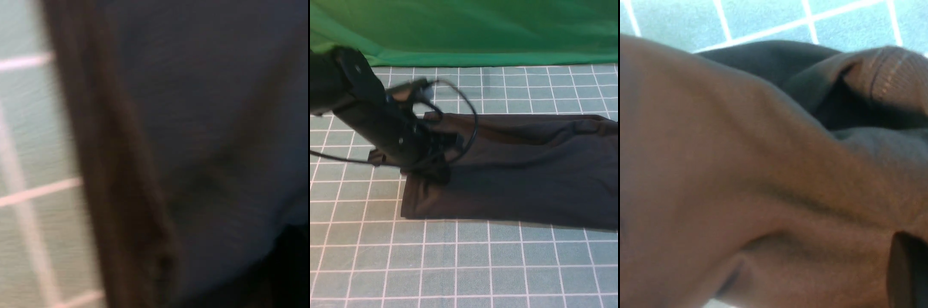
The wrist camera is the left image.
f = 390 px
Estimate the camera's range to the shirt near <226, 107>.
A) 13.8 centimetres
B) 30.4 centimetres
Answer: A
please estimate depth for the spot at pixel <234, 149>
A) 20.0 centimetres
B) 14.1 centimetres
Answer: B
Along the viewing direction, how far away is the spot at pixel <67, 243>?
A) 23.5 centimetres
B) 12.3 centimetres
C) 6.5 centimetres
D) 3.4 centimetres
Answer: B
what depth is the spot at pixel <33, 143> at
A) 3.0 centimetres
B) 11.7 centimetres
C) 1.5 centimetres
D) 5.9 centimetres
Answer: B
